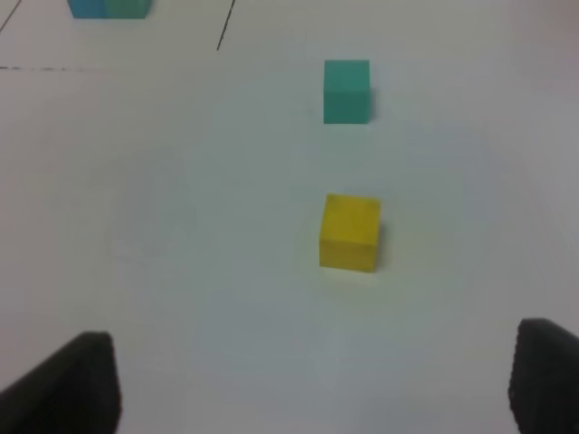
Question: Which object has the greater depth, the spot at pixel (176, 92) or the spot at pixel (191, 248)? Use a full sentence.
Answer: Of the two, the spot at pixel (176, 92) and the spot at pixel (191, 248), the farther is the spot at pixel (176, 92).

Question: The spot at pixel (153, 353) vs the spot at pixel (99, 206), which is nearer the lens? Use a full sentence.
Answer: Depth-wise, of the spot at pixel (153, 353) and the spot at pixel (99, 206), the nearer is the spot at pixel (153, 353).

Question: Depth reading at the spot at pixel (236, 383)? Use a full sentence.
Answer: By my estimate, the spot at pixel (236, 383) is 34.5 centimeters from the camera.

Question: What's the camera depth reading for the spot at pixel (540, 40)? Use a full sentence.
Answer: The range from the camera to the spot at pixel (540, 40) is 54.9 centimeters.

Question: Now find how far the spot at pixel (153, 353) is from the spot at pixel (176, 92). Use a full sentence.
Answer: The distance from the spot at pixel (176, 92) to the spot at pixel (153, 353) is 27.1 centimeters.

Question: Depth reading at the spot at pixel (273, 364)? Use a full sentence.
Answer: The camera depth at the spot at pixel (273, 364) is 35.2 centimeters.

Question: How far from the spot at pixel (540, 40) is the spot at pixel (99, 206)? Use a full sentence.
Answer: The spot at pixel (99, 206) and the spot at pixel (540, 40) sit about 45.0 centimeters from each other.

